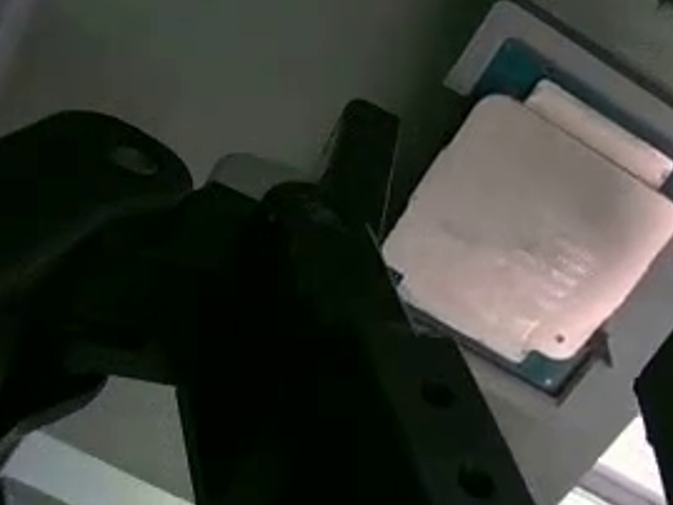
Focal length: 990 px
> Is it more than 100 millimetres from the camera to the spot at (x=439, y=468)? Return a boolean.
false
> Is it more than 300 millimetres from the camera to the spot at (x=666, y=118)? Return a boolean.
false
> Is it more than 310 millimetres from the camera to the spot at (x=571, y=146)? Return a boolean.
false
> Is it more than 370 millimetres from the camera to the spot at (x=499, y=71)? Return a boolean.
false
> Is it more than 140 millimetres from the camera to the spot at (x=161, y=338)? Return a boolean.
false
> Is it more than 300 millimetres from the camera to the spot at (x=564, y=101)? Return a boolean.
false
